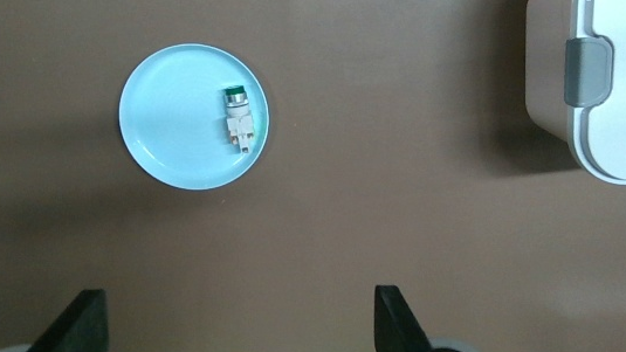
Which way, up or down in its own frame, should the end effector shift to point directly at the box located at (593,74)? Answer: For pointing at the box located at (593,74), the required vertical shift in the end effector's frame is up.
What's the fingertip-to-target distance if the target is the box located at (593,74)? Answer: Close to 0.408 meters.
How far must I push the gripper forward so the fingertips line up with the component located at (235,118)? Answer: About 0.381 meters along the axis.
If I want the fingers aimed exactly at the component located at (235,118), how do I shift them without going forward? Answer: Shift 0.033 meters to the left and 0.038 meters up.
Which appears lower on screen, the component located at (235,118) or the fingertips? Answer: The fingertips are lower in the photo.
